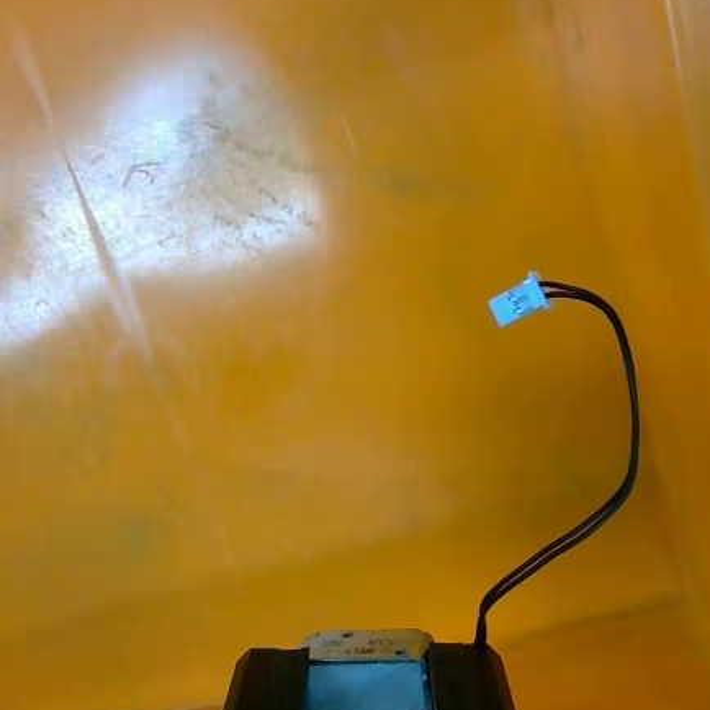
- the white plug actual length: 0.7 inches
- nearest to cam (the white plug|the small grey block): The small grey block
